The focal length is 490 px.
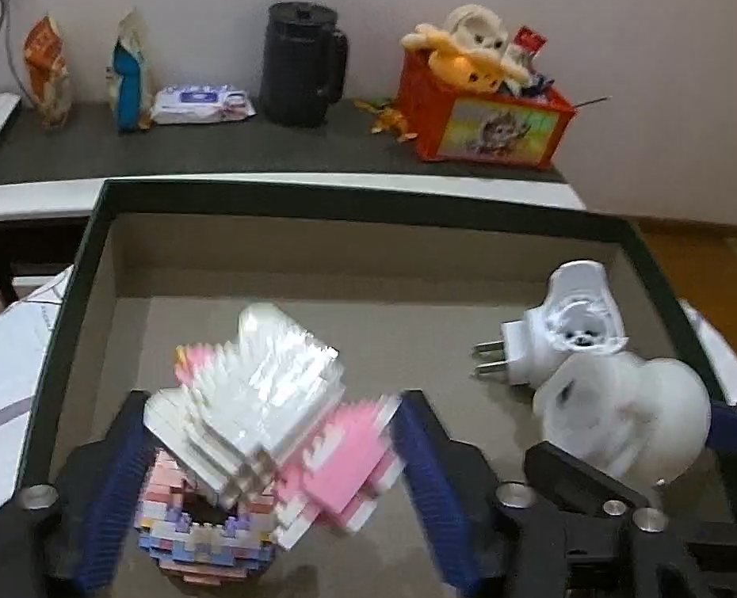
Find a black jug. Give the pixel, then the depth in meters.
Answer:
(303, 63), 0.802 meters

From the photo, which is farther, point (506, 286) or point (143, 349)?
point (506, 286)

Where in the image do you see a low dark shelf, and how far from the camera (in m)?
(284, 142), 0.871 m

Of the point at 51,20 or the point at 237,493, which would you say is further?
the point at 51,20

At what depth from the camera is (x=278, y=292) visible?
0.773ft

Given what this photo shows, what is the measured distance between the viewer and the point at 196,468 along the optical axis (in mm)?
98

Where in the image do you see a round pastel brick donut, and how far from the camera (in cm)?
(204, 554), 13.4 cm

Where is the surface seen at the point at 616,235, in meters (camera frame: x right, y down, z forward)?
(0.149, -0.035, 0.261)

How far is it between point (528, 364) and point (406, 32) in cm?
94.4

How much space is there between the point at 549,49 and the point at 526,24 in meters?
0.104

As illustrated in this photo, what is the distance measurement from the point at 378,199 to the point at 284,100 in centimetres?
74.3

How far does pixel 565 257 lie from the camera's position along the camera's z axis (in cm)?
26.7

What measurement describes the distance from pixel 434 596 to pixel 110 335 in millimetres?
177

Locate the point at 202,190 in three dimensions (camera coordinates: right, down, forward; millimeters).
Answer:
(-71, -47, 200)

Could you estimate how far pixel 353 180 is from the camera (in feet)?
2.745

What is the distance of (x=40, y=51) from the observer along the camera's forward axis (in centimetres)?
65.0

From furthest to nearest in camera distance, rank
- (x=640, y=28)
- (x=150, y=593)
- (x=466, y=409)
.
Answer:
(x=640, y=28) → (x=466, y=409) → (x=150, y=593)

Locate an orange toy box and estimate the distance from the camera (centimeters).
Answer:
(482,127), 90.0 centimeters

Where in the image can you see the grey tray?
(442,214)

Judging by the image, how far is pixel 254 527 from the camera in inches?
5.66

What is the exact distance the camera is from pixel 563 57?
107.1cm

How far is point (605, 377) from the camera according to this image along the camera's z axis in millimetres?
178
